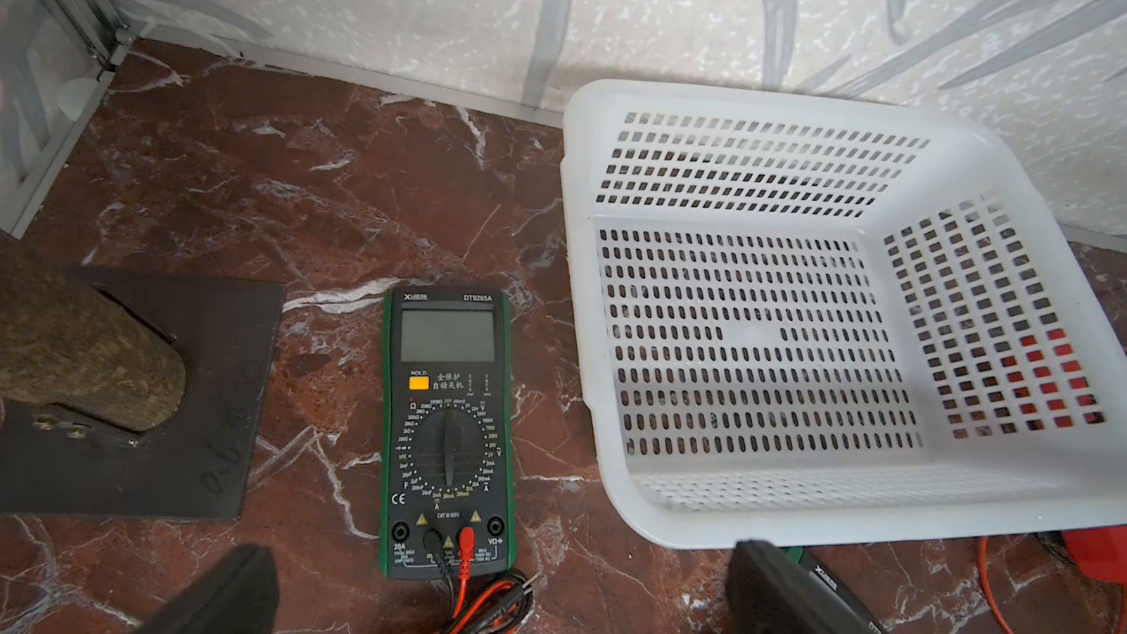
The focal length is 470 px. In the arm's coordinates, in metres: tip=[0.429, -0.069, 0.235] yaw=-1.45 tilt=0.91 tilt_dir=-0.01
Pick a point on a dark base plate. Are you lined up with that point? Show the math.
Dark base plate: pixel (220, 395)
Going straight down, the gripper lands at: (444, 545)
Offset right in the image ≈ -0.145 m
Offset up in the image ≈ 0.081 m
Image right, in the arm's axes = (cos(yaw), sin(yaw)) = (cos(-1.45), sin(-1.45)) = (0.121, -0.993)
Image up, in the arm's axes = (-sin(yaw), cos(yaw)) = (0.993, 0.121)
Move = offset right * image right + offset up * image up = -0.145 * (0.121, -0.993) + 0.081 * (0.993, 0.121) = (0.063, 0.154) m
New position = tip + move = (0.429, -0.069) + (0.063, 0.154) = (0.492, 0.085) m
Length of the move = sqrt(0.063^2 + 0.154^2) = 0.166 m
Lined up (within 0.02 m)? 0.166 >= 0.02, so no
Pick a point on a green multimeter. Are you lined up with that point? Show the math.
Green multimeter: pixel (448, 433)
Going straight down, the gripper lands at: (444, 545)
Offset right in the image ≈ 0.000 m
Offset up in the image ≈ 0.057 m
Image right, in the arm's axes = (cos(yaw), sin(yaw)) = (cos(-1.45), sin(-1.45)) = (0.121, -0.993)
Image up, in the arm's axes = (-sin(yaw), cos(yaw)) = (0.993, 0.121)
Move = offset right * image right + offset up * image up = 0.000 * (0.121, -0.993) + 0.057 * (0.993, 0.121) = (0.057, 0.007) m
New position = tip + move = (0.429, -0.069) + (0.057, 0.007) = (0.486, -0.062) m
Length of the move = sqrt(0.057^2 + 0.007^2) = 0.057 m
Lined up (within 0.02 m)? 0.057 >= 0.02, so no
